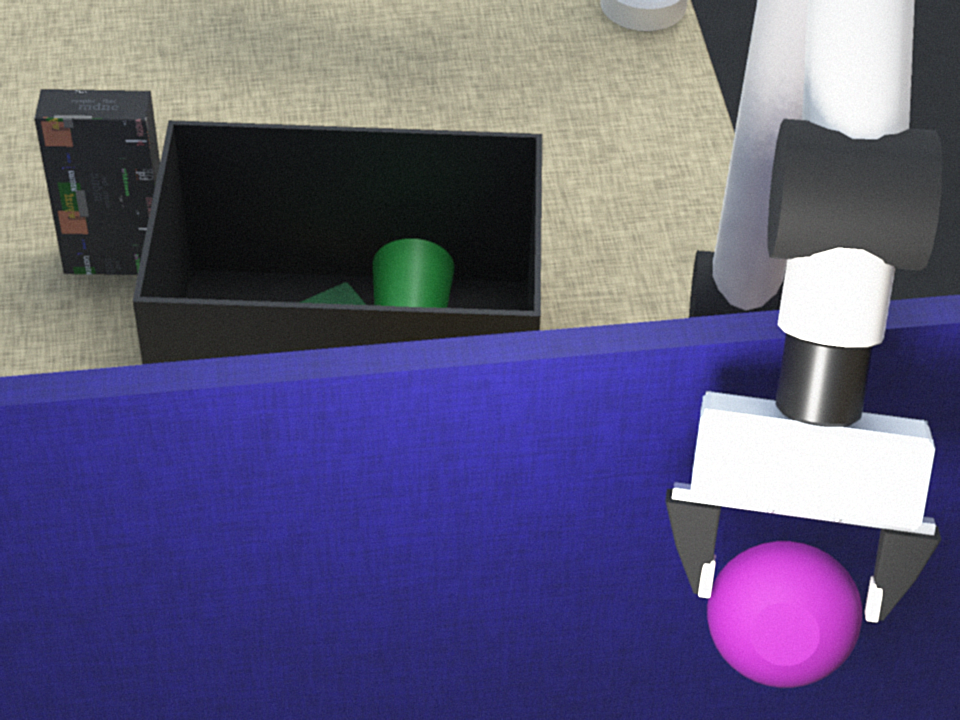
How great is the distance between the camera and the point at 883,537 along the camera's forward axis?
1.014 metres

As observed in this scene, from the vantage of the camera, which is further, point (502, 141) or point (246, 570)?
point (502, 141)

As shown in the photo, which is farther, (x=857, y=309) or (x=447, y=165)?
(x=447, y=165)

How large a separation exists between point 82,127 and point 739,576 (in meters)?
0.771

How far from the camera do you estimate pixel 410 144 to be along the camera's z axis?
5.248 feet

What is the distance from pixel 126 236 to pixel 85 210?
43 millimetres

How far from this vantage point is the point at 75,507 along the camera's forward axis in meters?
1.076

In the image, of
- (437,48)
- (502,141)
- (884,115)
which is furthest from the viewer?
(437,48)

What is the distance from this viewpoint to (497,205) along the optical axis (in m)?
1.647

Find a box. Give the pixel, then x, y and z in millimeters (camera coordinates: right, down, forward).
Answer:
(99, 175), at (-311, -151, 1625)

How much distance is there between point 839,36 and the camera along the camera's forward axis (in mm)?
965

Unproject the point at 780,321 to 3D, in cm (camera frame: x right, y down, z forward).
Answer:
(15.0, -1.9, 99.5)

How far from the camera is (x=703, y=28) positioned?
11.214ft

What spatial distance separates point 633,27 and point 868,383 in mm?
920

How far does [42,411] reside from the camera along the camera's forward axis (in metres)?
1.015

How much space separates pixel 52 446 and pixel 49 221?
0.754 meters

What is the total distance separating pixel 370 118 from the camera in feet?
6.087

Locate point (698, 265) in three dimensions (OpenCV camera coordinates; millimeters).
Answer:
(161, -70, 1463)
